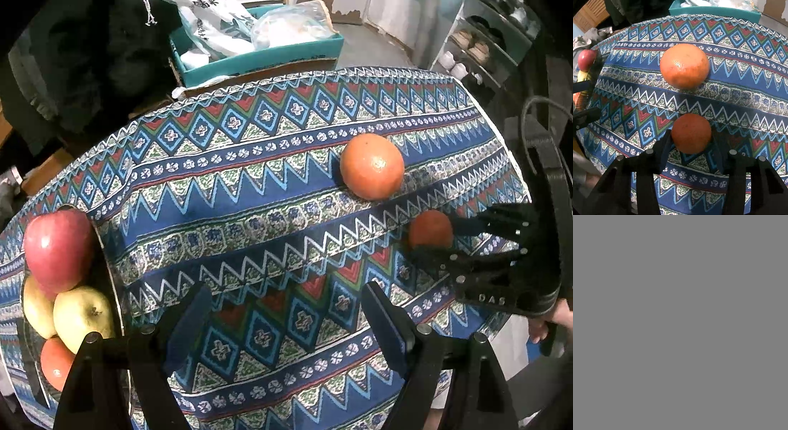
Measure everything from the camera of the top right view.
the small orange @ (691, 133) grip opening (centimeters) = 4.2
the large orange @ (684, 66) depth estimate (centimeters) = 10.7
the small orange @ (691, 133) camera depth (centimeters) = 9.5
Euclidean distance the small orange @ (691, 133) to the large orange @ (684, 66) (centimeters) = 7.2
